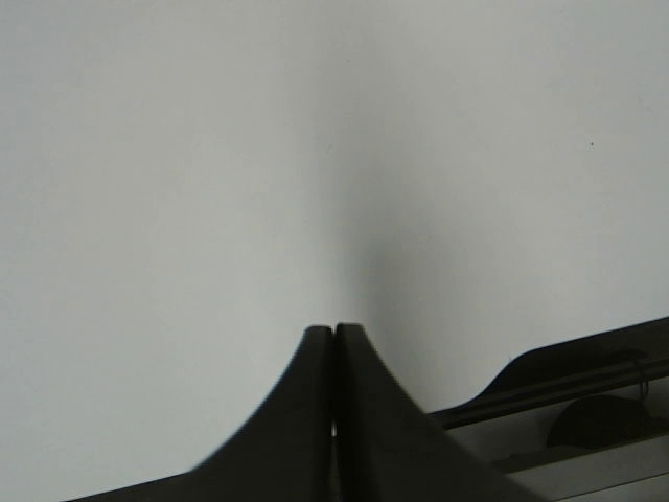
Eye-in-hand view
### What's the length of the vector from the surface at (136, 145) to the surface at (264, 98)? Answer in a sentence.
From the surface at (136, 145) to the surface at (264, 98) it is 9.9 centimeters.

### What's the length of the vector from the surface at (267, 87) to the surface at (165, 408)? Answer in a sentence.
From the surface at (267, 87) to the surface at (165, 408) it is 23.6 centimeters.

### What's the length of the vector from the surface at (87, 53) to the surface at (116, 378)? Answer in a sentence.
From the surface at (87, 53) to the surface at (116, 378) it is 23.6 centimeters.

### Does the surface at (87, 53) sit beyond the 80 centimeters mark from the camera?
No

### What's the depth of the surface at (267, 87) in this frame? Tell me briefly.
The depth of the surface at (267, 87) is 37.5 centimeters.

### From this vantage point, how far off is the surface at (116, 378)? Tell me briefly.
The camera depth at the surface at (116, 378) is 35.9 centimeters.

